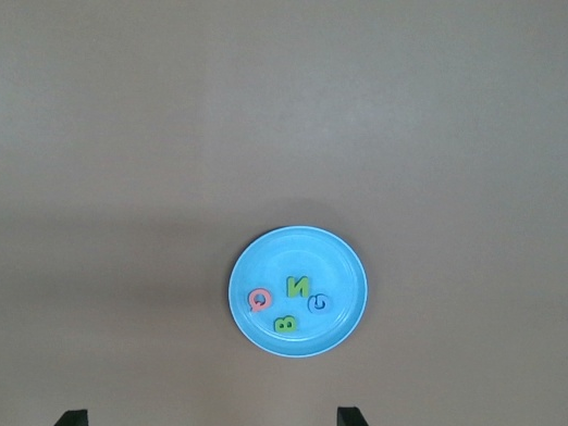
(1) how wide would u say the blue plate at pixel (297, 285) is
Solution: I'd say 19.8 centimetres.
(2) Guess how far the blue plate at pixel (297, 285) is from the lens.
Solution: The camera is 61.9 centimetres from the blue plate at pixel (297, 285).
